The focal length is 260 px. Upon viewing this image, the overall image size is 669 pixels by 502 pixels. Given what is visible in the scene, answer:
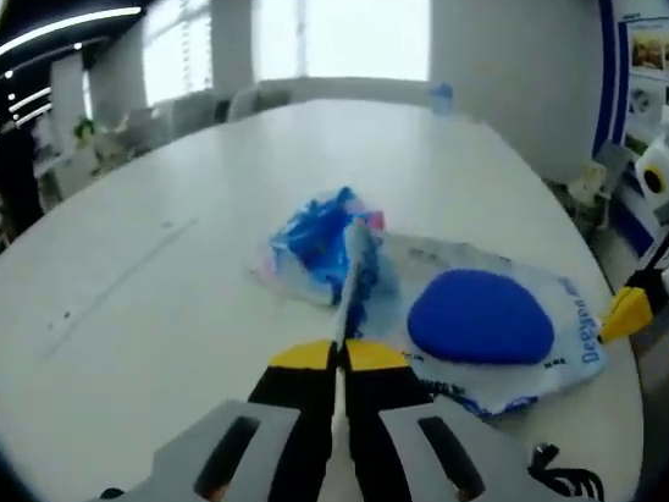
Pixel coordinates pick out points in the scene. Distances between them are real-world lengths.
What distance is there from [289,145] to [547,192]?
612 mm

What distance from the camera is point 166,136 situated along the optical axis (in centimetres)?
184.7

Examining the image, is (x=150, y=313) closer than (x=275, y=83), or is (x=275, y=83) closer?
(x=150, y=313)

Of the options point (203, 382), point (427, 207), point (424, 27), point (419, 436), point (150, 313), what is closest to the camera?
point (419, 436)

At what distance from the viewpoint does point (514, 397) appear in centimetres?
10.3

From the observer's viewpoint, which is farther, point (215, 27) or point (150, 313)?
point (215, 27)

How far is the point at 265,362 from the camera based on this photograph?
167 mm

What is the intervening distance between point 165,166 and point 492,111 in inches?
86.24

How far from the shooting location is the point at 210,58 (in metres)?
2.14

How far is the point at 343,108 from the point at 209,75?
7.448 feet

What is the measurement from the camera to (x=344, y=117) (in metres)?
0.94

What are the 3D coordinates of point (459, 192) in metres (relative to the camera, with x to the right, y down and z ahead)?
(0.203, -0.092, 0.379)

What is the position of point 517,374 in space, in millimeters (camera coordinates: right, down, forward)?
(115, 82, 122)

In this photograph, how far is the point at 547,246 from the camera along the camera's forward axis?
0.26 metres

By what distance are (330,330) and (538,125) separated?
92.19 inches

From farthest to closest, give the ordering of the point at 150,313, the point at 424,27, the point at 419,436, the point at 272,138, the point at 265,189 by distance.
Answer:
1. the point at 424,27
2. the point at 272,138
3. the point at 265,189
4. the point at 150,313
5. the point at 419,436

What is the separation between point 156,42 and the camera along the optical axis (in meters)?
2.16

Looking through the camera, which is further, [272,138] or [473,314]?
[272,138]

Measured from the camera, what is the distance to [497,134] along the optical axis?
2.841ft

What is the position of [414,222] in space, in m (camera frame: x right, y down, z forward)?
(0.098, -0.034, 0.308)

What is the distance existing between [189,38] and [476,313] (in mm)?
3796

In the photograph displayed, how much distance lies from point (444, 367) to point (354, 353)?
0.07m

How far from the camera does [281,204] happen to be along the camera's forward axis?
1.135 feet
